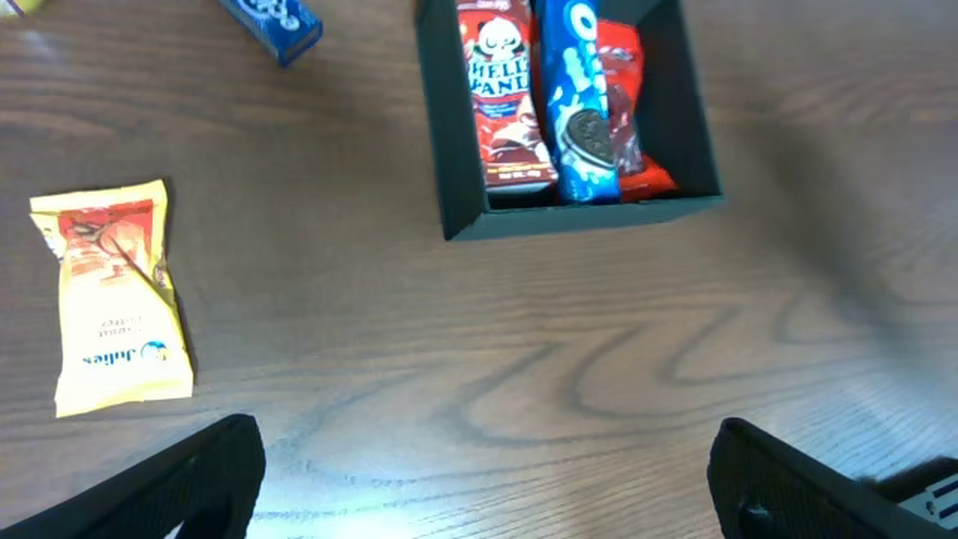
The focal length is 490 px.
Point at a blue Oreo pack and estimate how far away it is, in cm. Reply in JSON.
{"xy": [574, 75], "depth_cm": 34.0}
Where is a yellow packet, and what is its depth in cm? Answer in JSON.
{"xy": [101, 225], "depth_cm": 27.1}
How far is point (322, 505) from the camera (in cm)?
31.1
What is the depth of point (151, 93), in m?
0.31
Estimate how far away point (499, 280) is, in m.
0.38
